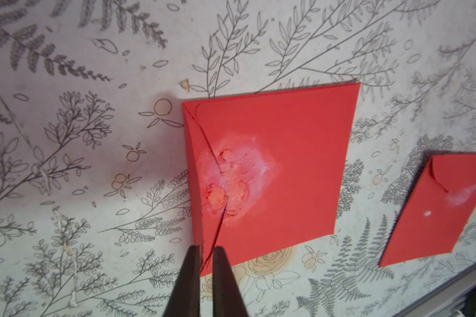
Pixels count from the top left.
<question>Fingertips: closer than 0.04m to the red envelope @ 279,163? Answer yes or no.</question>
<answer>no</answer>
